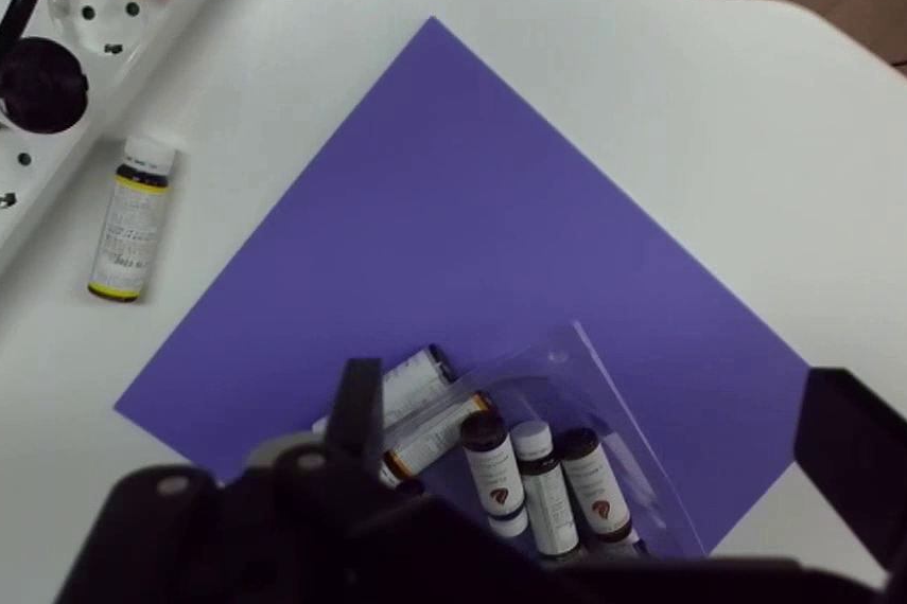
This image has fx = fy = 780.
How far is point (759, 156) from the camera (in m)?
0.417
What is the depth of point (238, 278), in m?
0.402
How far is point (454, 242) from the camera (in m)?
0.409
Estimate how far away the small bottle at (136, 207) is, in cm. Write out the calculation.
Actual size: about 7.9 cm
Endpoints: (113, 300), (153, 141)
Size in pixels = sqrt((153 - 113)^2 + (300 - 141)^2) = 164 px
Distance from the camera = focal length * actual size / size in pixels = 780 * 7.9 / 164 = 37.6 cm
